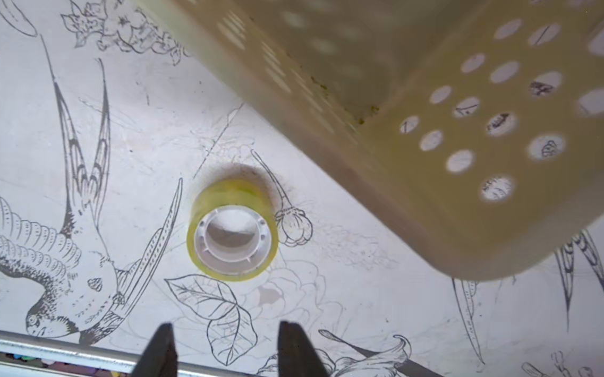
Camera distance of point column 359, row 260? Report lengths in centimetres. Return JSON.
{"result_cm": 20.4}

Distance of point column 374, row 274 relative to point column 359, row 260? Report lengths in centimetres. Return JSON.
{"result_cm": 1.2}

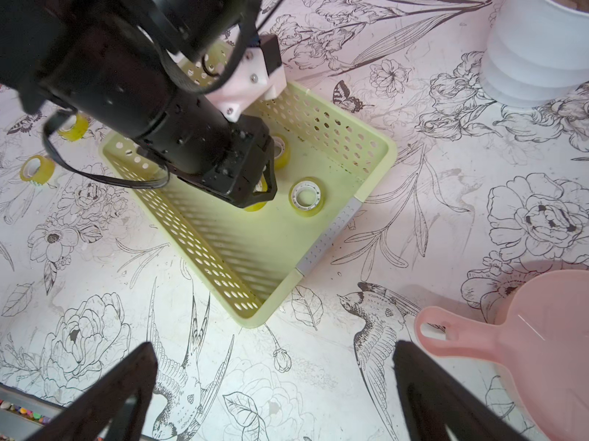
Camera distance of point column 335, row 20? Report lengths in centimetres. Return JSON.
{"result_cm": 41.2}

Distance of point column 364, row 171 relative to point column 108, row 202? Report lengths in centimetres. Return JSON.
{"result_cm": 38.2}

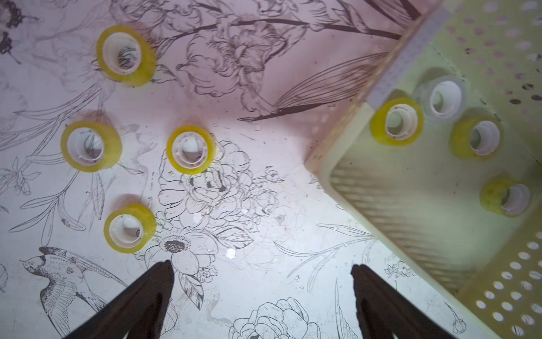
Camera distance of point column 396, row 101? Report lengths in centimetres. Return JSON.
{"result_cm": 20.3}

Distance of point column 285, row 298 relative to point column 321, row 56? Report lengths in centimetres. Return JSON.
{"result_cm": 27.1}

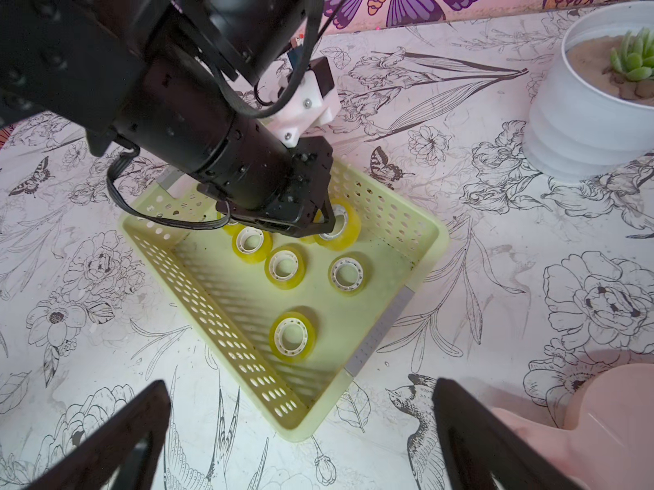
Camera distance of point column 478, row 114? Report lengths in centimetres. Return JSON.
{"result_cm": 39.8}

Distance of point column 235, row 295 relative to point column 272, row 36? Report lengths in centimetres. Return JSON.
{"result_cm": 26.7}

